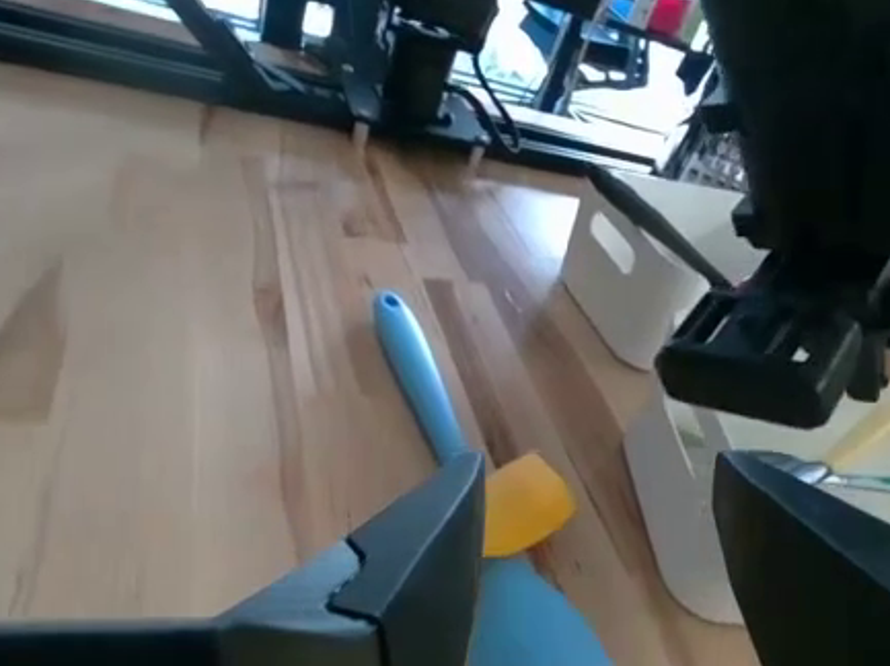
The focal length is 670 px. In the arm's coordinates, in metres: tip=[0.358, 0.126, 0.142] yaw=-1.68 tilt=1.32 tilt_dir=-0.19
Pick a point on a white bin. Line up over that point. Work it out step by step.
White bin: at (669, 475)
Going straight down, the gripper lands: below the picture
Offset right in the picture ≈ 0.086 m
Offset up in the picture ≈ 0.144 m
Picture right, in the arm's axes = (cos(yaw), sin(yaw)) = (cos(-1.68), sin(-1.68)) = (-0.109, -0.994)
Picture up, in the arm's axes = (-sin(yaw), cos(yaw)) = (0.994, -0.109)
Move = offset right * picture right + offset up * picture up = 0.086 * (-0.109, -0.994) + 0.144 * (0.994, -0.109) = (0.134, -0.101) m
Goal = tip + move = (0.358, 0.126) + (0.134, -0.101) = (0.492, 0.025) m
Length of the move = sqrt(0.134^2 + (-0.101)^2) = 0.168 m
Lined up before moving (within 0.02 m)? 0.168 >= 0.02, so no
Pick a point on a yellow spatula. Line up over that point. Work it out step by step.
Yellow spatula: at (525, 502)
Going straight down, the gripper lands: below the picture
Offset right in the picture ≈ 0.020 m
Offset up in the picture ≈ 0.122 m
Picture right, in the arm's axes = (cos(yaw), sin(yaw)) = (cos(-1.68), sin(-1.68)) = (-0.109, -0.994)
Picture up, in the arm's axes = (-sin(yaw), cos(yaw)) = (0.994, -0.109)
Move = offset right * picture right + offset up * picture up = 0.020 * (-0.109, -0.994) + 0.122 * (0.994, -0.109) = (0.119, -0.033) m
Goal = tip + move = (0.358, 0.126) + (0.119, -0.033) = (0.477, 0.093) m
Length of the move = sqrt(0.119^2 + (-0.033)^2) = 0.123 m
Lined up before moving (within 0.02 m)? 0.123 >= 0.02, so no
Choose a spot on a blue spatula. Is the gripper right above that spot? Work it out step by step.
Blue spatula: at (428, 405)
Going straight down, the gripper lands: below the picture
Offset right in the picture ≈ -0.029 m
Offset up in the picture ≈ 0.177 m
Picture right, in the arm's axes = (cos(yaw), sin(yaw)) = (cos(-1.68), sin(-1.68)) = (-0.109, -0.994)
Picture up, in the arm's axes = (-sin(yaw), cos(yaw)) = (0.994, -0.109)
Move = offset right * picture right + offset up * picture up = -0.029 * (-0.109, -0.994) + 0.177 * (0.994, -0.109) = (0.179, 0.010) m
Goal = tip + move = (0.358, 0.126) + (0.179, 0.010) = (0.537, 0.136) m
Length of the move = sqrt(0.179^2 + 0.010^2) = 0.179 m
Lined up (within 0.02 m)? 0.179 >= 0.02, so no
